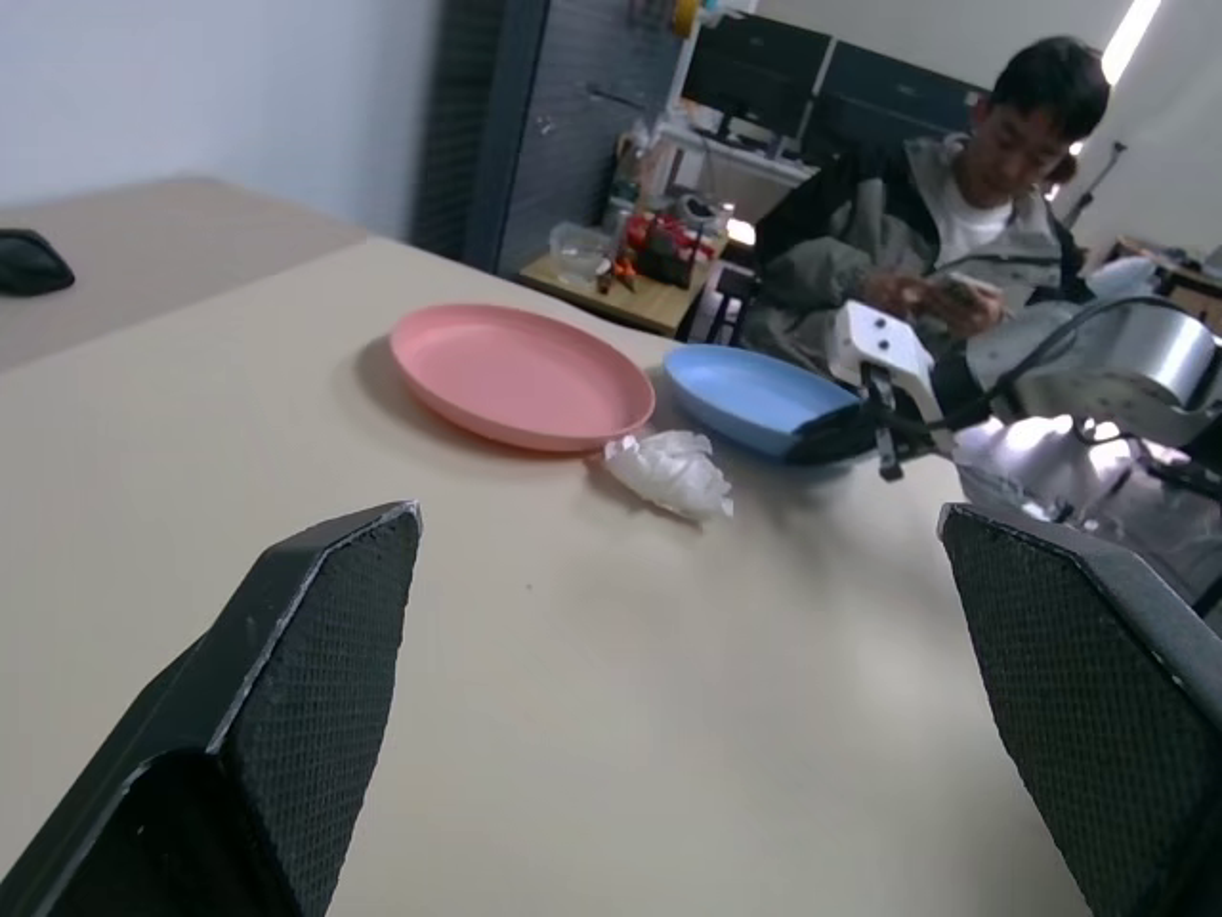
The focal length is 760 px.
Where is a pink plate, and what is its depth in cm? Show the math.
Position in the image: (516, 377)
Opposite edges: (391, 344), (651, 413)
Size in the image = sqrt((651 - 391)^2 + (413 - 344)^2) = 269 px
Actual size: about 18.4 cm
Depth = focal length * actual size / size in the image = 760 * 18.4 / 269 = 52.0 cm
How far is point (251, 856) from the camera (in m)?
0.06
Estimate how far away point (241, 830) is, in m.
0.06
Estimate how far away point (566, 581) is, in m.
0.38
